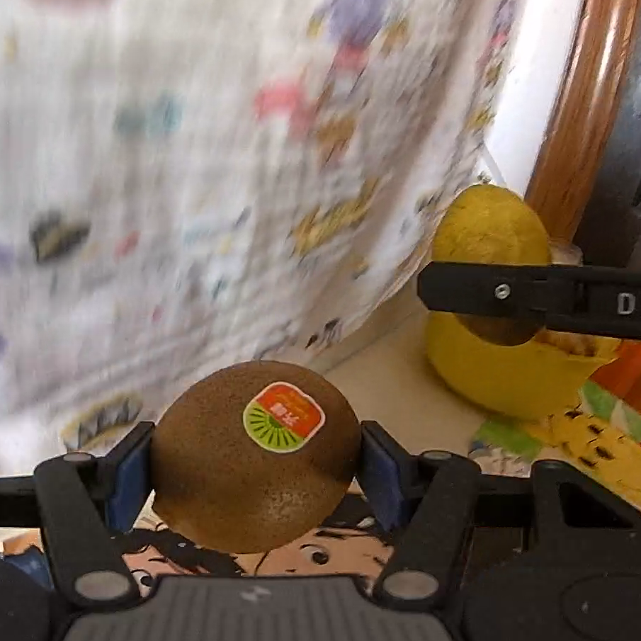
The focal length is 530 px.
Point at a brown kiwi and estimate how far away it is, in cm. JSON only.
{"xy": [256, 455], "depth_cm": 11.6}
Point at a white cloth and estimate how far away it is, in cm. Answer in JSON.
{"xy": [40, 98], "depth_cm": 10.8}
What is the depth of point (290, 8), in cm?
15.2
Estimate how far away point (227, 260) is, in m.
0.191
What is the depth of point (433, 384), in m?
0.474
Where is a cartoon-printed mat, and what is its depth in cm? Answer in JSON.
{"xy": [607, 452], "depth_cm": 43.9}
